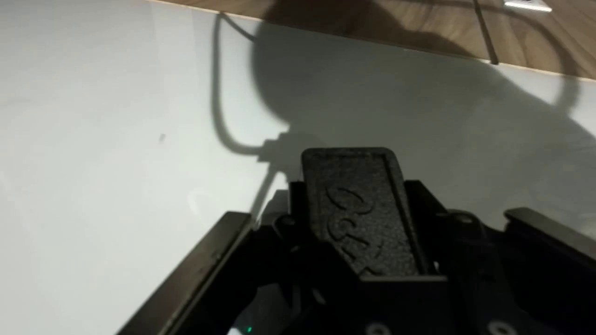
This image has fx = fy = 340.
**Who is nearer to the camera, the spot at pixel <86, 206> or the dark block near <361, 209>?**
Between the spot at pixel <86, 206> and the dark block near <361, 209>, the one that comes first in depth is the dark block near <361, 209>.

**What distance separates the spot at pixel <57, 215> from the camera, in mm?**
Along the camera's viewing axis, the spot at pixel <57, 215> is 205 mm out.

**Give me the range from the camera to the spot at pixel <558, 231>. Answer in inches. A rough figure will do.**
In camera coordinates, the spot at pixel <558, 231> has a depth of 5 in.

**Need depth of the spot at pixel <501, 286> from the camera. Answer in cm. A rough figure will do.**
The spot at pixel <501, 286> appears at a camera distance of 8 cm.

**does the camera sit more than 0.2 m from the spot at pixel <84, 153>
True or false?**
True.

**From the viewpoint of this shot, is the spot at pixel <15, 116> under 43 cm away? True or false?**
True.

